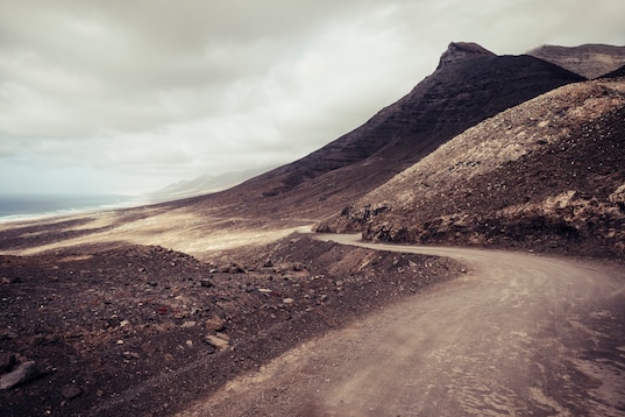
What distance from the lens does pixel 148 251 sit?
16081mm

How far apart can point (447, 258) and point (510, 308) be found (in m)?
6.32

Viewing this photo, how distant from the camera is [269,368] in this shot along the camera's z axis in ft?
22.9

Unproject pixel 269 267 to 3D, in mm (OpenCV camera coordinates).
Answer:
(-1887, 2576, 15304)

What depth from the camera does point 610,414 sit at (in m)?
5.10

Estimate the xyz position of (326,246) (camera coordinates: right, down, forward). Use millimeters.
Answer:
(1094, 2942, 27037)

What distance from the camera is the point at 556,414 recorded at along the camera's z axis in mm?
5145

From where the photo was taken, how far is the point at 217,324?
8.39 m

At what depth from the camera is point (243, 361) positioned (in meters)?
7.19

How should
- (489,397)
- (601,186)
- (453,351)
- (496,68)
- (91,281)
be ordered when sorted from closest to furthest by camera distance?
1. (489,397)
2. (453,351)
3. (91,281)
4. (601,186)
5. (496,68)

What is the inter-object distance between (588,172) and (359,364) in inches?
773

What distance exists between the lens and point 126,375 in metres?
6.33

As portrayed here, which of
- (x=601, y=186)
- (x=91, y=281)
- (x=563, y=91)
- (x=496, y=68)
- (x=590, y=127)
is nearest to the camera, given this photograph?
(x=91, y=281)

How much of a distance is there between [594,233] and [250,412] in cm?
1823

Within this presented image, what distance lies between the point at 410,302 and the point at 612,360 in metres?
5.08

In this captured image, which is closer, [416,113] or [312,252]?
[312,252]

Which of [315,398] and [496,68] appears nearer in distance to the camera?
[315,398]

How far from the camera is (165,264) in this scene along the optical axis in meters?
14.7

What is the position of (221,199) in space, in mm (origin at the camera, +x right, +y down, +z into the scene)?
(-20836, -2025, 79878)

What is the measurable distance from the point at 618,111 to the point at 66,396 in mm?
29989

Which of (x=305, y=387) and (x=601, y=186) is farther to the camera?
(x=601, y=186)

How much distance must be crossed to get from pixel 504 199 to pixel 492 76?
6774cm

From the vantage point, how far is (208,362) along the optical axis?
700 cm
